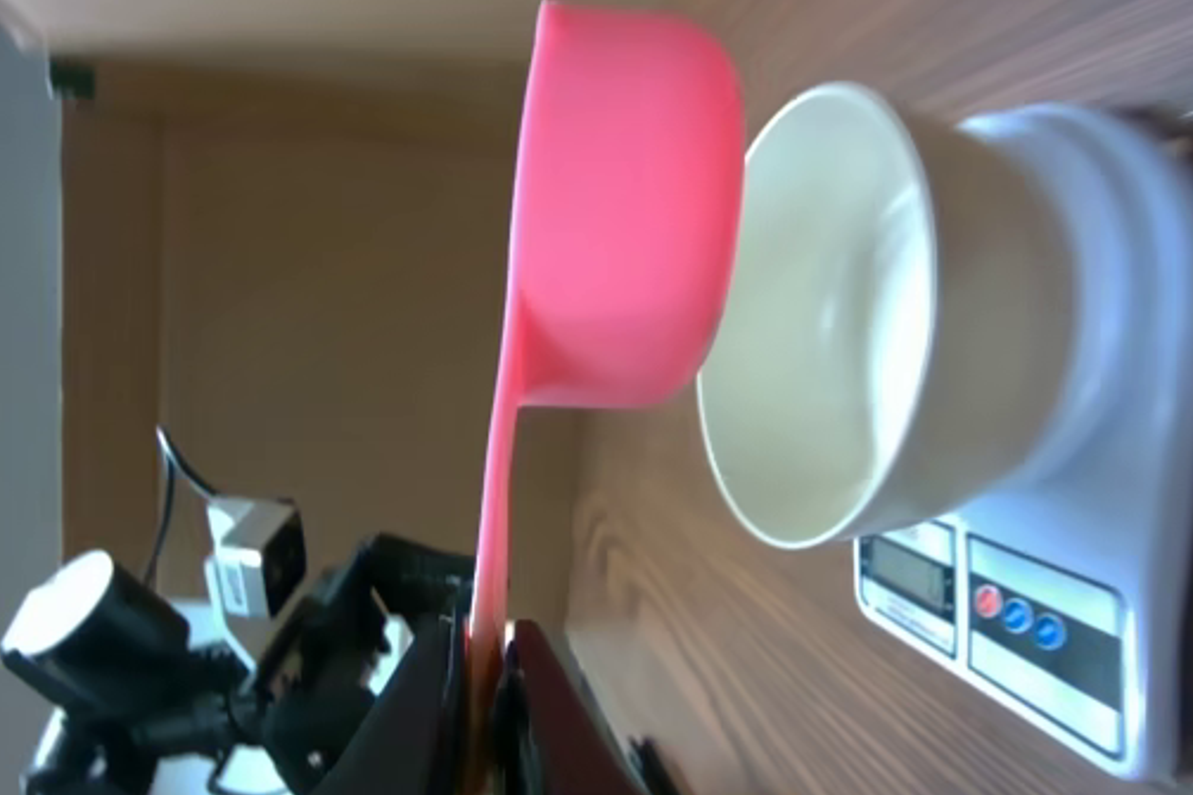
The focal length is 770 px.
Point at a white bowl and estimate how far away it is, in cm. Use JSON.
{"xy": [881, 376], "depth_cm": 33.1}
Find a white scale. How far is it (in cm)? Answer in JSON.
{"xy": [1028, 587], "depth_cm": 26.8}
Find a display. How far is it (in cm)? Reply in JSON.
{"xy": [902, 568], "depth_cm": 34.0}
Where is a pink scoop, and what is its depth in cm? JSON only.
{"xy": [632, 129], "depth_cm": 10.1}
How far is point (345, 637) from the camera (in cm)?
38.9
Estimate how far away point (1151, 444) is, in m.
0.23
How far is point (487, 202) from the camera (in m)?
1.07
